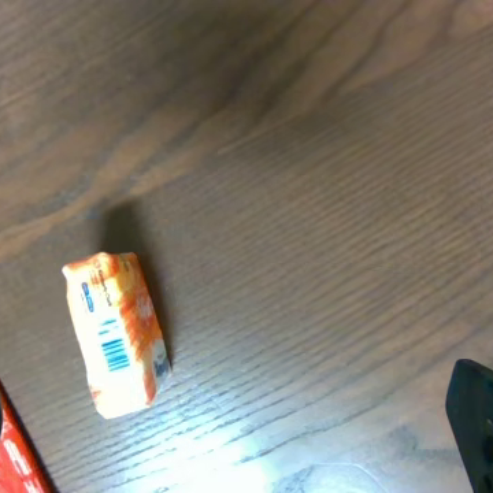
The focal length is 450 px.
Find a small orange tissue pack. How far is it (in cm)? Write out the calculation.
Location: (118, 333)
Opposite edges: (98, 253), (138, 410)
Apparent size = √((138 − 98)² + (410 − 253)²) = 162 px
Real size ≈ 7.4 cm
Distance from the camera = focal length × real size / apparent size = 450 × 7.4 / 162 = 20.6 cm
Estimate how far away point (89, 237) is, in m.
0.26
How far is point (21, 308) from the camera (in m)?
0.26
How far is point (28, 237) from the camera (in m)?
0.26
